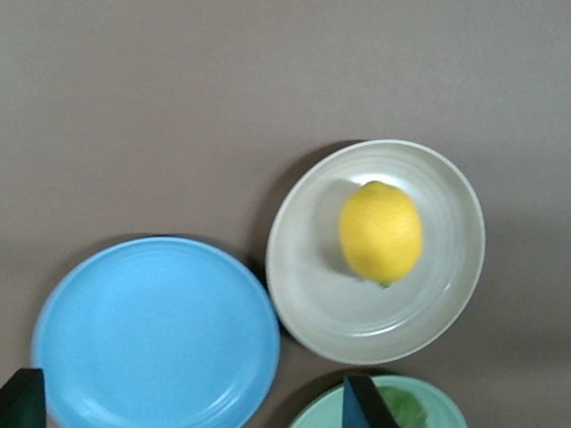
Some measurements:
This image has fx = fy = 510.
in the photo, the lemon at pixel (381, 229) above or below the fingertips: above
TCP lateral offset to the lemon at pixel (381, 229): right by 13.0 centimeters
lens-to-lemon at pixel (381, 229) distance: 39.2 centimeters
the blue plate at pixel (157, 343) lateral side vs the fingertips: left
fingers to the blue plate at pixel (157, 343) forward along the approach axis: 25.1 centimeters
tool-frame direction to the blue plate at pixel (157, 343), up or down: down
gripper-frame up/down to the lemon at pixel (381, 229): up by 2.4 centimeters
